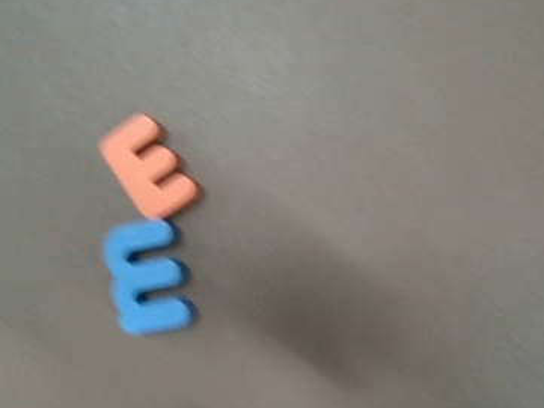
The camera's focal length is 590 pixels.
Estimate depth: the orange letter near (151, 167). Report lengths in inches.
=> It's roughly 7.5 in from the lens.
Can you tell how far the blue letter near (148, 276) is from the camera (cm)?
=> Somewhere near 19.4 cm.
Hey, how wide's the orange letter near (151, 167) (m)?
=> Best guess: 0.021 m.
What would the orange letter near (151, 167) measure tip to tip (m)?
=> That's around 0.034 m.
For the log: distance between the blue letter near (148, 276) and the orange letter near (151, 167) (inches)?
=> The distance is about 1.4 in.
